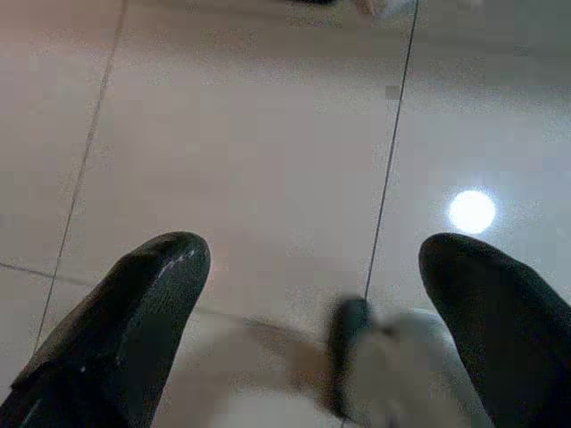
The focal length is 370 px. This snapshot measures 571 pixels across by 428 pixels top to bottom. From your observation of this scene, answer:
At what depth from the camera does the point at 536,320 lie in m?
0.065

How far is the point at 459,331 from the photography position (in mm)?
89

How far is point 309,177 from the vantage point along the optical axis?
0.647m

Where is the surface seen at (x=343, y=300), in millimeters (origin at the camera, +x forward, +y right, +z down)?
(625, 96, 145)

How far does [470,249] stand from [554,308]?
2.3 cm

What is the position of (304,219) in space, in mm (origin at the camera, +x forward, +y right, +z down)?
(642, 29, 7)

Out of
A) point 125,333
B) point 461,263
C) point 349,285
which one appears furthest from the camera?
point 349,285

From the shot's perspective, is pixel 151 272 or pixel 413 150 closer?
pixel 151 272

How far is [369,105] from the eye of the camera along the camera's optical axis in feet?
2.122

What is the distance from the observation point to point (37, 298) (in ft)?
2.229

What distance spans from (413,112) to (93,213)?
1.989 ft

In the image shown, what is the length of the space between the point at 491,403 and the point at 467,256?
3.1cm

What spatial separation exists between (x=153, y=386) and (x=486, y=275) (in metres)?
0.074

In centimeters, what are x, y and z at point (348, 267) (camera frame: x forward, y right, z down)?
(63.0, 10.4, 8.9)

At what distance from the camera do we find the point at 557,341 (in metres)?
0.062

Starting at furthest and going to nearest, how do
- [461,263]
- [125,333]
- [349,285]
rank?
[349,285]
[461,263]
[125,333]

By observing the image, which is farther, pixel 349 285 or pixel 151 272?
pixel 349 285

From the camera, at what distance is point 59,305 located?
675mm

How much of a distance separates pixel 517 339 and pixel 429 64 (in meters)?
0.678

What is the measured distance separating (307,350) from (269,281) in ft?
0.441

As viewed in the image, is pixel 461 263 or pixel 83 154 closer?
pixel 461 263

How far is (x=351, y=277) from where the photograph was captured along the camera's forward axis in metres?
0.628

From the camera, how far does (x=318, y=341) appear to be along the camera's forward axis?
0.628m
